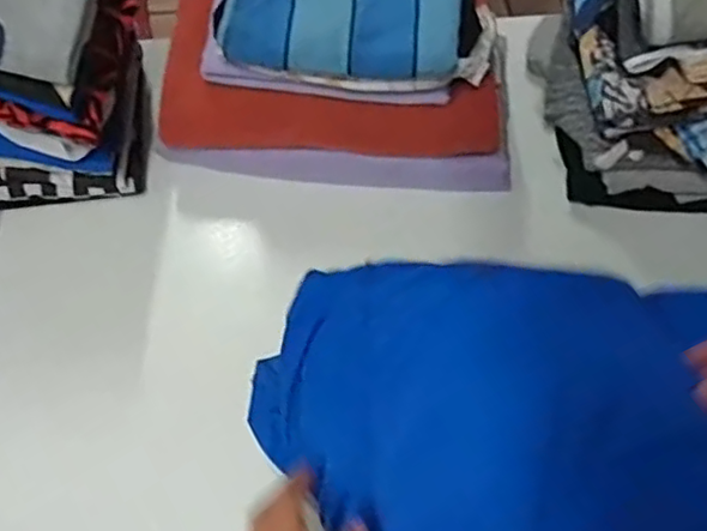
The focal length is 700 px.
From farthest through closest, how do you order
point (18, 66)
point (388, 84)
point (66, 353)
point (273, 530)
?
point (66, 353), point (388, 84), point (18, 66), point (273, 530)

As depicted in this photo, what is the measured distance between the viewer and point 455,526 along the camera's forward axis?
547 millimetres

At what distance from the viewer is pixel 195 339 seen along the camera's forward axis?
0.796 m

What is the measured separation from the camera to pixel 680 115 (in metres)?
0.618

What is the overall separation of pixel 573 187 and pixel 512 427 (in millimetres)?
273

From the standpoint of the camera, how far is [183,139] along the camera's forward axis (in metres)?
0.714

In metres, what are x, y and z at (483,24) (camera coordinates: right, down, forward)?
(0.118, -0.221, 0.646)

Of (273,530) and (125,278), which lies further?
(125,278)

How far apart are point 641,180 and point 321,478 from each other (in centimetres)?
40.5

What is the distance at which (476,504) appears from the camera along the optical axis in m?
0.553

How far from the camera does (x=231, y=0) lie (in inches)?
24.02

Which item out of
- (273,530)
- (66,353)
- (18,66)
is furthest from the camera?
(66,353)

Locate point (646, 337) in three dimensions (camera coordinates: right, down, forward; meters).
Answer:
(0.223, 0.054, 0.573)

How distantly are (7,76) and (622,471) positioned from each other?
0.567 metres

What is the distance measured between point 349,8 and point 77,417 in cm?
49.8

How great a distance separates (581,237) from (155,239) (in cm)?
44.9

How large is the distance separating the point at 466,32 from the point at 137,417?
1.716 ft

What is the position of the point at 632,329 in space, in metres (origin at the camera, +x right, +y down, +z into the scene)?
(0.213, 0.048, 0.575)

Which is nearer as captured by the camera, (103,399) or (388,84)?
(388,84)

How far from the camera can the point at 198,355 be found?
2.617ft

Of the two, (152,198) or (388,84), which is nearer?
(388,84)

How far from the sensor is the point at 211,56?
2.113 ft

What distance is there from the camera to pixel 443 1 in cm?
61.4
